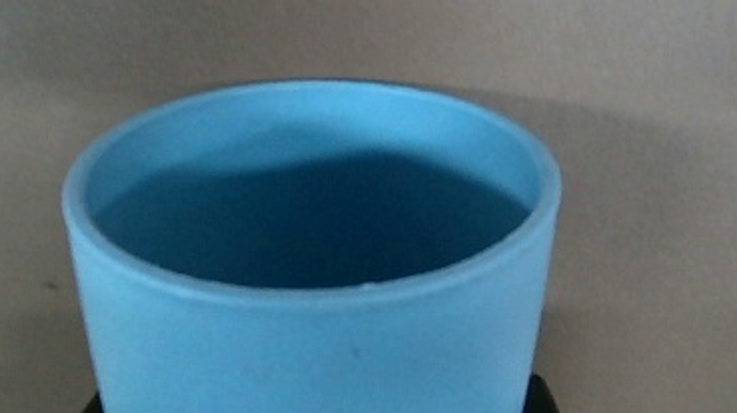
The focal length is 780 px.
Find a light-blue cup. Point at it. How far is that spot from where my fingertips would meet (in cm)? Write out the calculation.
Where the fingertips would meet: at (325, 407), depth: about 16.4 cm
Light-blue cup: at (312, 258), depth: about 15.9 cm
Ahead = object depth - fingertip depth = 15.9 - 16.4 = -0.5 cm
Right of the fingertips: about -0.2 cm
Down from the fingertips: about -3.3 cm
Total distance = sqrt(ahead^2 + right^2 + down^2) = sqrt((-0.5)^2 + (-0.2)^2 + (-3.3)^2) = 3.3 cm
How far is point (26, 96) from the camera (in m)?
0.158
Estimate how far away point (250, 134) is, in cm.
14.5
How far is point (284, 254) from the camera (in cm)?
15.7
